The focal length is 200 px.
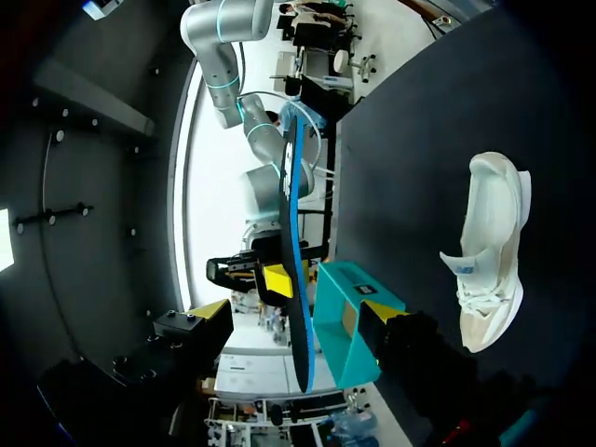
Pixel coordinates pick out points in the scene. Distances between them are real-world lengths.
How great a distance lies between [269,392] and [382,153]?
3083 mm

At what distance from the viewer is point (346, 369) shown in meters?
0.414

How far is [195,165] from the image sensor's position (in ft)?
9.477

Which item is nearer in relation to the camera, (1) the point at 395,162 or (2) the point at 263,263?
(2) the point at 263,263

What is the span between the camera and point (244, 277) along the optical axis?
8.213ft

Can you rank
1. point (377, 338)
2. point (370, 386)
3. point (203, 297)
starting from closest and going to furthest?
point (377, 338), point (370, 386), point (203, 297)

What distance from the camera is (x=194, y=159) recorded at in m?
2.870

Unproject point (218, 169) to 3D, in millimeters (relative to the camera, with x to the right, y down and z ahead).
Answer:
(-1274, -971, 2937)

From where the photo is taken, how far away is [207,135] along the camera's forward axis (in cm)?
282.7

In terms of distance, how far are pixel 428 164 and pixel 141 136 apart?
3359 millimetres

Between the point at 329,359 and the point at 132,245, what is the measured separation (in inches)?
128.89

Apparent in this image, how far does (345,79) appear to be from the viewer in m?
2.291

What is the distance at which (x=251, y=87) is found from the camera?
2.764 meters

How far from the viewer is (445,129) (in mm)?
282

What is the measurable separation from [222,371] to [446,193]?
3415mm

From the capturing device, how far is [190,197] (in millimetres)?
2966

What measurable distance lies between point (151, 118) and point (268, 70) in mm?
2258

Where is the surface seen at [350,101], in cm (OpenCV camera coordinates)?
(81.9, -191.7, 245.9)

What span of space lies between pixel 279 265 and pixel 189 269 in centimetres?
361.1

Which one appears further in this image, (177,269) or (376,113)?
(177,269)

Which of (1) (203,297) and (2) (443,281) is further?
(1) (203,297)

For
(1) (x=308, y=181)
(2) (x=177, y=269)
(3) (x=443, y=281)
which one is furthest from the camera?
(2) (x=177, y=269)

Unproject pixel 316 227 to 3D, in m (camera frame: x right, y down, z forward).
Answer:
(0.326, -0.014, 3.260)
